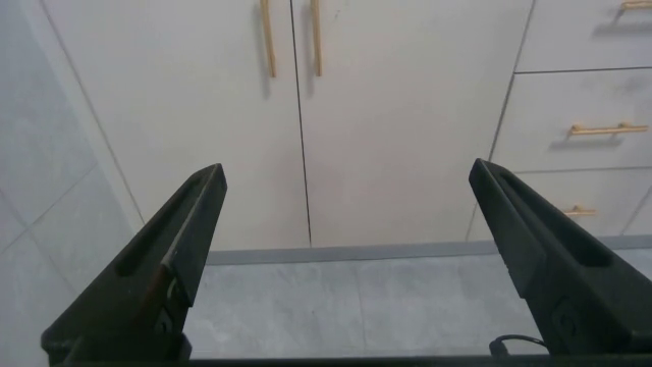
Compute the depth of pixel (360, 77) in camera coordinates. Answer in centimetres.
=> 62.4
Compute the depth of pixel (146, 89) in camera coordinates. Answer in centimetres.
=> 62.5
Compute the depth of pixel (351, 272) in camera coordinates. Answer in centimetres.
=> 97.8
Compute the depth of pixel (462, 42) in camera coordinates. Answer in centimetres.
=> 59.0
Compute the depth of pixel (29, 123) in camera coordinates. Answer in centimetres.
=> 55.5
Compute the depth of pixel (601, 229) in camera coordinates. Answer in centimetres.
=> 88.0
